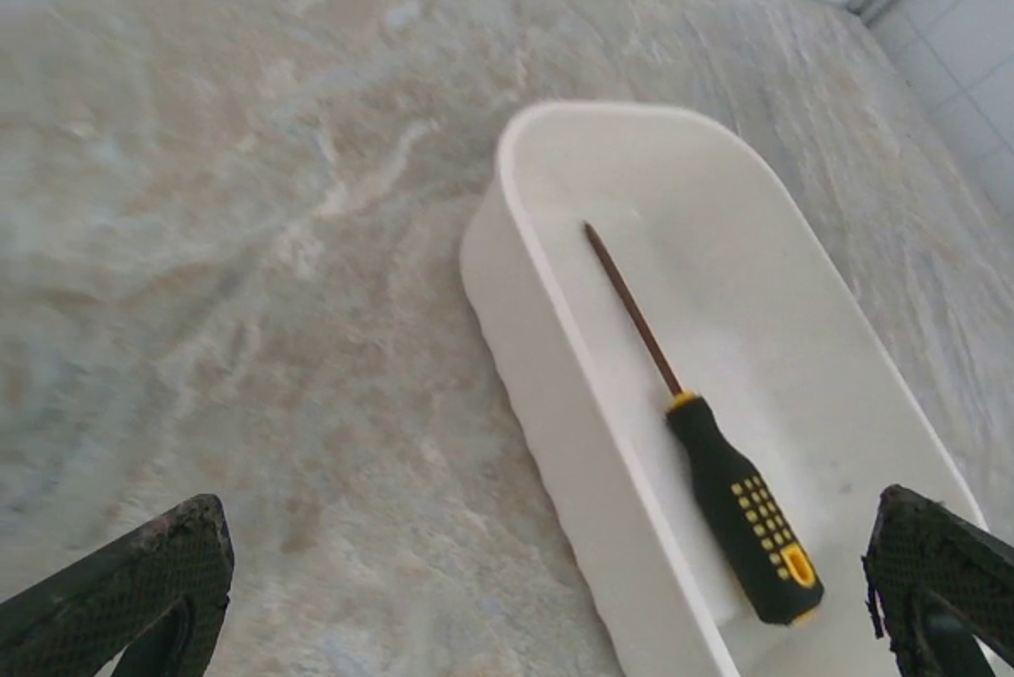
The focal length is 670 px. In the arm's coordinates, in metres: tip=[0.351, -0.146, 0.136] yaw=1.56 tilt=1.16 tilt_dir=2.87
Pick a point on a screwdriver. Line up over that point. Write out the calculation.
Screwdriver: pixel (752, 530)
Spot straight below the gripper: (319, 644)
Error right in the image ≈ 0.148 m
Error up in the image ≈ 0.046 m
Image right, in the arm's axes = (cos(yaw), sin(yaw)) = (cos(1.56), sin(1.56)) = (0.011, 1.000)
Image up, in the arm's axes = (-sin(yaw), cos(yaw)) = (-1.000, 0.011)
Move = error right × image right + error up × image up = 0.148 × (0.011, 1.000) + 0.046 × (-1.000, 0.011) = (-0.044, 0.149) m
New position = tip + move = (0.351, -0.146) + (-0.044, 0.149) = (0.307, 0.003) m
Length of the move = √((-0.044)² + 0.149²) = 0.155 m
Already lined up (within 0.02 m)? 0.155 ≥ 0.02, so no
